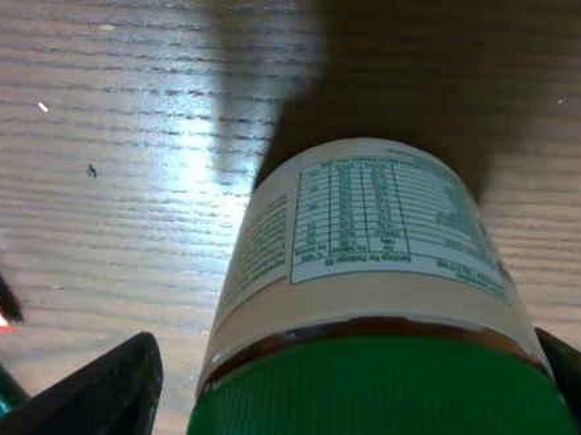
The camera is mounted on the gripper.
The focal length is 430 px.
* **estimated 3D distance, the surface at (576, 79) to the green-lidded jar at (370, 243):** 7.0 cm
* **the green-lidded jar at (370, 243) z-depth:** 7.0 cm
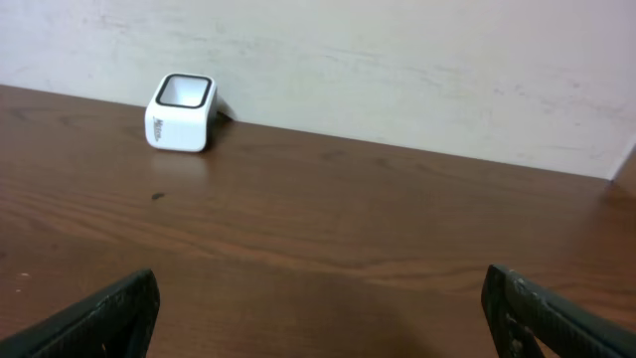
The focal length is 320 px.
* **estimated 3D distance, the pale wall at (397, 59) to the surface at (187, 27):** 35.3 cm
* **the pale wall at (397, 59) z-depth:** 52.7 cm
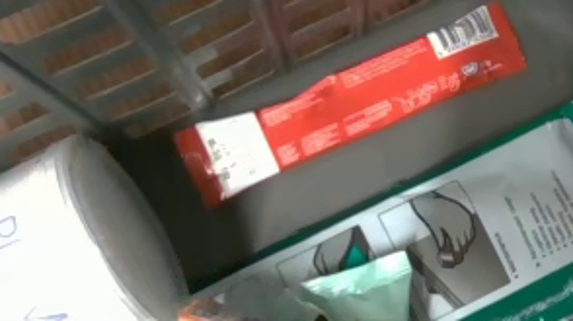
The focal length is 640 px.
* **estimated 3D distance, the surface at (375, 96) to the long red pack at (351, 100):** 1.1 cm
* **the surface at (262, 168) z-depth:** 27.8 cm
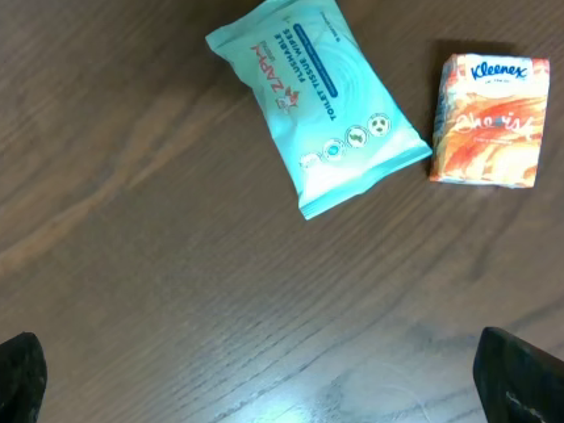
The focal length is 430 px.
* **estimated 3D distance, the teal wipes pack at (316, 96) to the Kleenex pack at (492, 121):** 10.0 cm
* **the teal wipes pack at (316, 96) z-depth:** 25.3 cm
